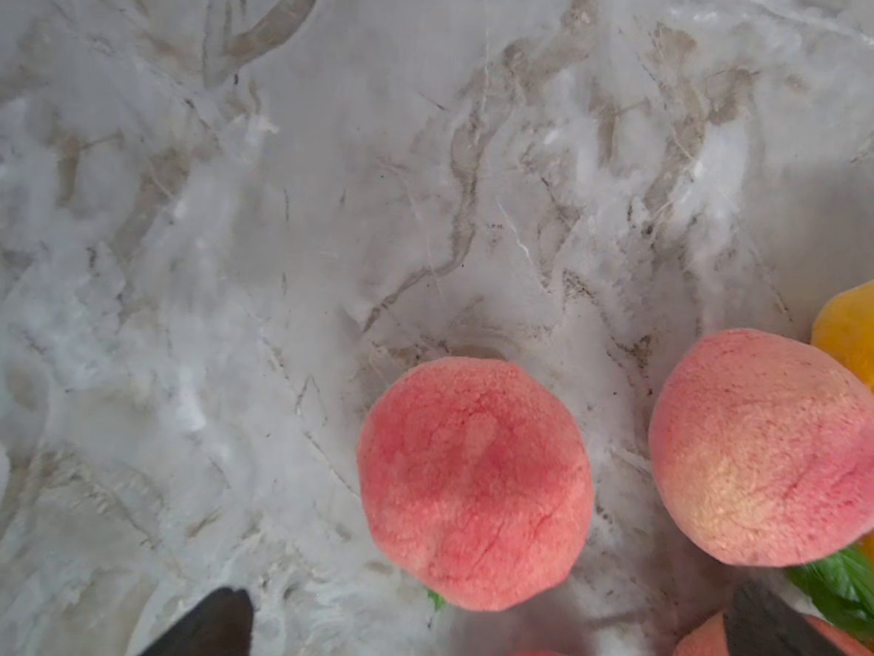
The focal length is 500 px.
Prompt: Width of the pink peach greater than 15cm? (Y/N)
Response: N

